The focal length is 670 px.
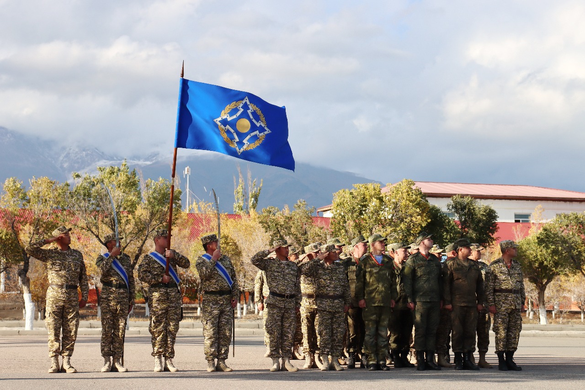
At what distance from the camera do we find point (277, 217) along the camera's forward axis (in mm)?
35250

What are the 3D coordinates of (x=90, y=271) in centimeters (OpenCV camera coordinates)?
(-1106, 418, 3650)

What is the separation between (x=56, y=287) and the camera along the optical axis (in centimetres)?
1000

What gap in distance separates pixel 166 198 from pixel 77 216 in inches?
173

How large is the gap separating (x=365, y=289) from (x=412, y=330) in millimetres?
1781

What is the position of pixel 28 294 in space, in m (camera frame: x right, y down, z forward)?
(-10.21, 3.85, 25.77)

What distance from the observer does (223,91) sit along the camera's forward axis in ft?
36.5

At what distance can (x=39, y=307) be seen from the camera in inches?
1455

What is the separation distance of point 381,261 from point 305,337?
6.04ft

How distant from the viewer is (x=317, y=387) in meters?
8.79

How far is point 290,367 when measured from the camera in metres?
10.8

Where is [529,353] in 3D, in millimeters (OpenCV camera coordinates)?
(5472, 3659, 15438)

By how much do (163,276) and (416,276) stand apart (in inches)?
172

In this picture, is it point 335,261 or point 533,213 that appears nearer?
point 335,261

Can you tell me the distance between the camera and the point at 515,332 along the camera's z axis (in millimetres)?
11289

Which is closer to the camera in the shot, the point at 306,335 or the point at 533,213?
the point at 306,335

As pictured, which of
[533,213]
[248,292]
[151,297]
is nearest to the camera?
[151,297]

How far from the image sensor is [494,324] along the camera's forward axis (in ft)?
37.2

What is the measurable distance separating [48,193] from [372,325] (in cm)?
2433

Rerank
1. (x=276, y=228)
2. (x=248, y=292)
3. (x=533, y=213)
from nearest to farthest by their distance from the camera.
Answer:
(x=276, y=228), (x=248, y=292), (x=533, y=213)

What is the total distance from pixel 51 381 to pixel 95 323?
19.4 m

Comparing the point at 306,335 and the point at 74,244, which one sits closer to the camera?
the point at 306,335

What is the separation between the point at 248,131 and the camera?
11.1 metres
